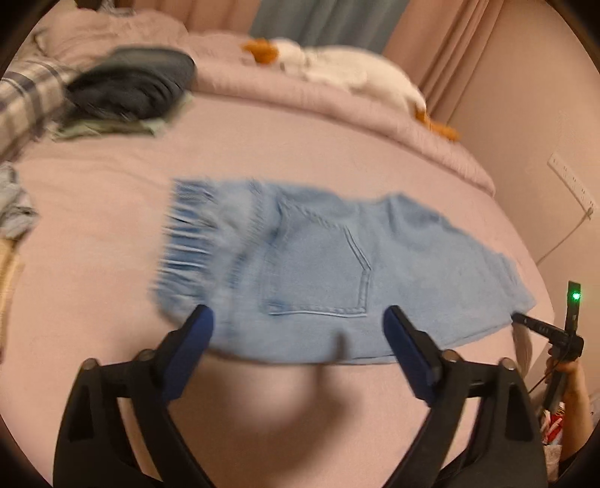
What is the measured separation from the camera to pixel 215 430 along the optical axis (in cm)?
10.2

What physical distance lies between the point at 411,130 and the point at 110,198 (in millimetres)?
734

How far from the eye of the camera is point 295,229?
205 mm

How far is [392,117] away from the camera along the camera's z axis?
0.556 metres

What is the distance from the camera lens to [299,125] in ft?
1.430

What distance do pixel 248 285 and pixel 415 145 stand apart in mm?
671

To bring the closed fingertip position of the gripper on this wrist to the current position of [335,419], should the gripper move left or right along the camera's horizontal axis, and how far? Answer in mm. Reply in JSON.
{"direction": "right", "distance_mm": 25}

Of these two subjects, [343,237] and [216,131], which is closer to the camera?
[343,237]

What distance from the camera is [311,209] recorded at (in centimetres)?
23.4

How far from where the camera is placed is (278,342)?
0.149 m

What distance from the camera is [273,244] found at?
0.184m

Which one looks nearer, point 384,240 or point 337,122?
point 384,240

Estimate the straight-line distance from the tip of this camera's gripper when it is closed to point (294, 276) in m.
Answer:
0.055

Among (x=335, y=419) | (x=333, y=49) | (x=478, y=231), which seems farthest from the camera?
(x=333, y=49)

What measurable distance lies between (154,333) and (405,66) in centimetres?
169.4

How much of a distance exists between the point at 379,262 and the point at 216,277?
16.6cm

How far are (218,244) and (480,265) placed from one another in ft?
1.419

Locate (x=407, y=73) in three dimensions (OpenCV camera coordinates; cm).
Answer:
(69.5, -112.1, 106.6)

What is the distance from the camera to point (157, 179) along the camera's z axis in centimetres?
21.7

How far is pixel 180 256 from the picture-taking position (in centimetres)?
13.0

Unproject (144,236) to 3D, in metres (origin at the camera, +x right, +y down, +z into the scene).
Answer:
(-0.140, -0.008, 0.172)

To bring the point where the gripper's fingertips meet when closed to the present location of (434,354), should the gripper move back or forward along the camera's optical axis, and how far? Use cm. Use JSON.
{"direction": "back", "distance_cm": 6.3}

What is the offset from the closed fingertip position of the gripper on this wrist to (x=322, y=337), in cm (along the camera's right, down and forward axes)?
(1.7, 3.5, 3.4)

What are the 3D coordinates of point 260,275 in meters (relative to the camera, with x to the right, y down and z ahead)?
(-0.030, 0.022, 0.168)

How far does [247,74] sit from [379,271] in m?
0.503

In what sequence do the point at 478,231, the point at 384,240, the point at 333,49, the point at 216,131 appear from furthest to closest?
the point at 333,49 → the point at 478,231 → the point at 216,131 → the point at 384,240
